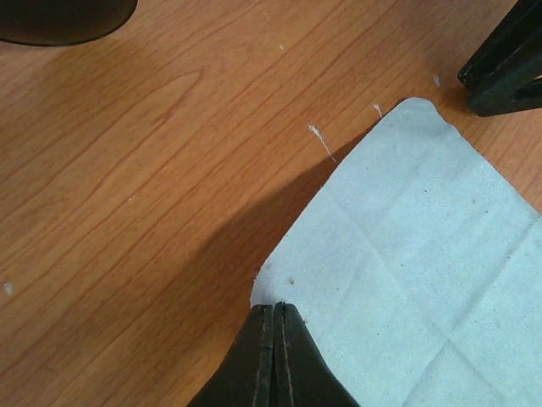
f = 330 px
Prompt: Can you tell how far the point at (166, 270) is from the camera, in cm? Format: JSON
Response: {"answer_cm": 12.4}

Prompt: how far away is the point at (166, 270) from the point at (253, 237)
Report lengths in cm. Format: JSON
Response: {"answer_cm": 3.5}

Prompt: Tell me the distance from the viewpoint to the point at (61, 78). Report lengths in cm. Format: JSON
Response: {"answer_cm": 13.0}

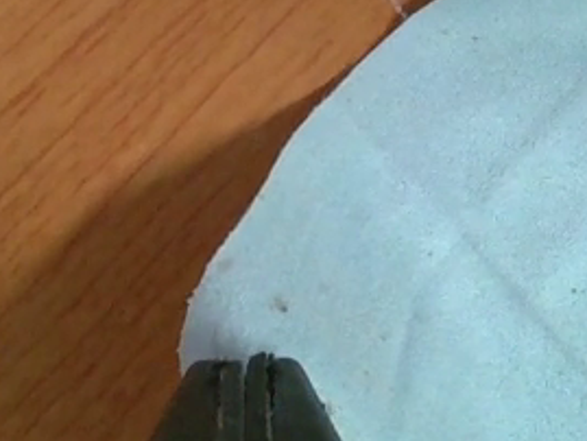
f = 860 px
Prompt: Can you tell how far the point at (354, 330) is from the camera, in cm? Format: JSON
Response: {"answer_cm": 12.9}

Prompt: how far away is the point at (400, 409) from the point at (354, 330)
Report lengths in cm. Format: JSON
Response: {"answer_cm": 1.3}

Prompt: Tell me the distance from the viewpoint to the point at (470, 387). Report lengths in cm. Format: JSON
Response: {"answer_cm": 13.2}

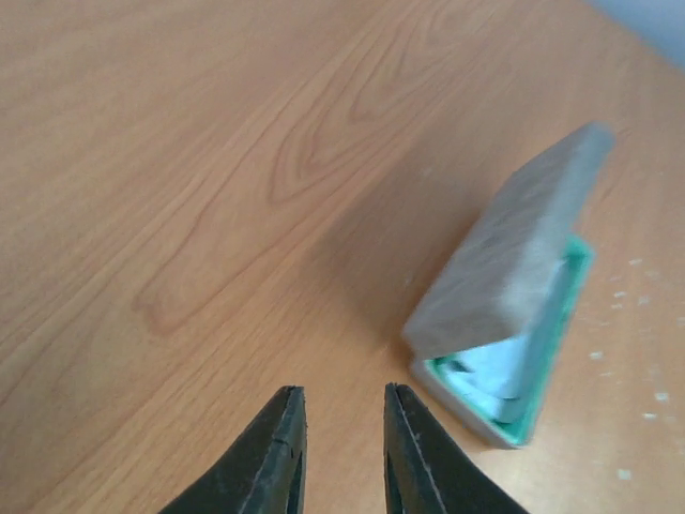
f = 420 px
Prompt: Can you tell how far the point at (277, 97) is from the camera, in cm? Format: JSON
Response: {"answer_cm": 27.4}

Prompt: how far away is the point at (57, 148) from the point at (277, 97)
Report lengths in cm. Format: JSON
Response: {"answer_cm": 13.1}

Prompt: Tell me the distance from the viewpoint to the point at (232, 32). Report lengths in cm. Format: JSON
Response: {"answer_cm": 28.9}

